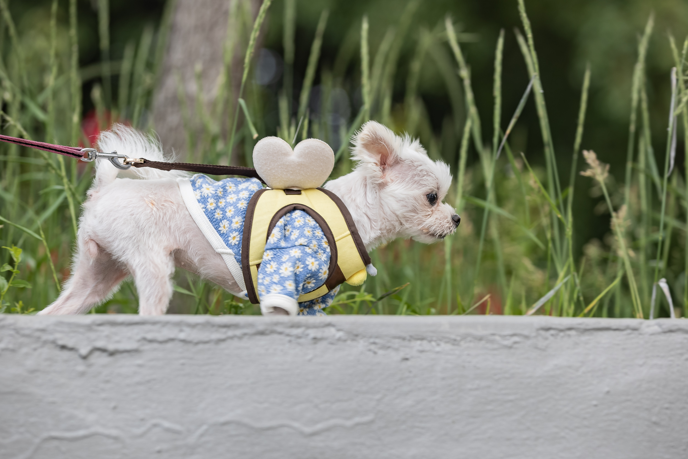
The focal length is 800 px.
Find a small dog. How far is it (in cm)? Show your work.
Pixel: (176, 238)
Edges: (80, 245), (448, 179)
Apparent span = sqrt((448 - 80)^2 + (245 - 179)^2) = 374 px
True span ≈ 32.6 cm
Distance from the camera = focal length * true span / apparent span = 800 * 32.6 / 374 = 69.7 cm
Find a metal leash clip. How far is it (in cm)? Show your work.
Pixel: (111, 157)
Edges: (81, 152), (142, 163)
Apparent span = sqrt((142 - 81)^2 + (163 - 152)^2) = 62 px
True span ≈ 5.4 cm
Distance from the camera = focal length * true span / apparent span = 800 * 5.4 / 62 = 69.7 cm
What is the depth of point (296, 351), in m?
0.614
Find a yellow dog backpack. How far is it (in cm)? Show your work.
Pixel: (327, 219)
Edges: (244, 221), (369, 257)
Apparent span = sqrt((369 - 244)^2 + (257 - 221)^2) = 130 px
True span ≈ 11.1 cm
Distance from the camera = focal length * true span / apparent span = 800 * 11.1 / 130 = 68.3 cm
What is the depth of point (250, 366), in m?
0.610
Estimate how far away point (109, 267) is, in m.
0.707
